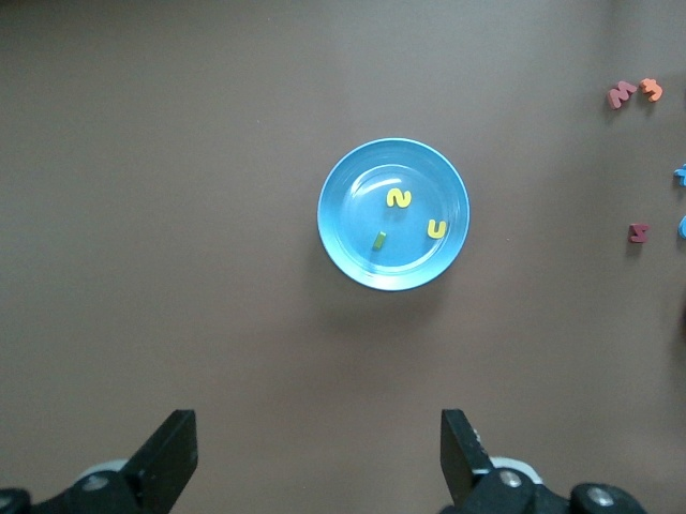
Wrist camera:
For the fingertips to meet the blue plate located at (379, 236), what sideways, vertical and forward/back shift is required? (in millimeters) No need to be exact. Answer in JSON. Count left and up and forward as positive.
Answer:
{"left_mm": -54, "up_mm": 62, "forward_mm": 398}
